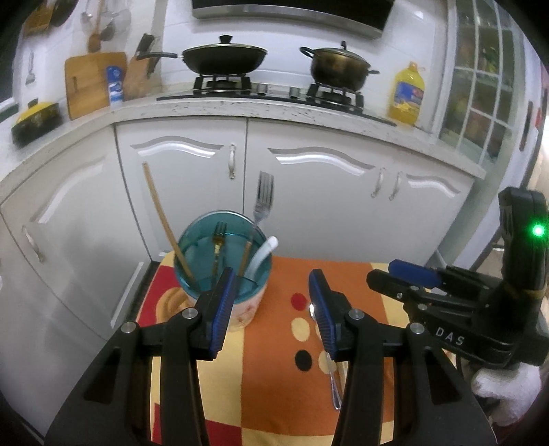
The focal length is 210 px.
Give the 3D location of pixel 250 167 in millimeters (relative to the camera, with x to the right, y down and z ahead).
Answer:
(-60, -167, 600)

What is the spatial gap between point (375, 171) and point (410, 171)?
0.450 ft

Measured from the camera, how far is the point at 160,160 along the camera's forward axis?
1.910 feet

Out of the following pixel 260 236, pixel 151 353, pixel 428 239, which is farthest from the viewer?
pixel 428 239

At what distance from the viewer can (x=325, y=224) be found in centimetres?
71.7

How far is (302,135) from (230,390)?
22.69 inches

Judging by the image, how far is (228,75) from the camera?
62.9 centimetres

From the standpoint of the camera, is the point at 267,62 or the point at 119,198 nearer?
the point at 119,198

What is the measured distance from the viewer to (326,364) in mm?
260

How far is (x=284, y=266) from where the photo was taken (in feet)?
1.337

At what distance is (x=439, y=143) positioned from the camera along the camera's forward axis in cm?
56.2

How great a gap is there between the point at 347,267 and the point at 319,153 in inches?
12.73

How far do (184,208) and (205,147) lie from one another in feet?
0.806

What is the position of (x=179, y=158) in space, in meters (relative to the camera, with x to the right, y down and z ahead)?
(-0.280, -0.202, 0.580)

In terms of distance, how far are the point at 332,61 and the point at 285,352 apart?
83.3cm

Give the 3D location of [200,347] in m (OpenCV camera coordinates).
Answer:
(-0.026, 0.045, 0.065)

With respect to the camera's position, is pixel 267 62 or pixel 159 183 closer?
pixel 159 183

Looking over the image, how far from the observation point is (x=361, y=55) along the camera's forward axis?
742 mm

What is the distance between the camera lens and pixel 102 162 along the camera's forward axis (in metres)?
0.488

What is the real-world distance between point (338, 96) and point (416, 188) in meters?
0.446

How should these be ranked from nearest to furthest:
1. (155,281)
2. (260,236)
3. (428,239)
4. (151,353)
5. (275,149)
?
(151,353), (260,236), (155,281), (275,149), (428,239)

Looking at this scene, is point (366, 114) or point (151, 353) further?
point (366, 114)

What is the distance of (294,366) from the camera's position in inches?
10.14
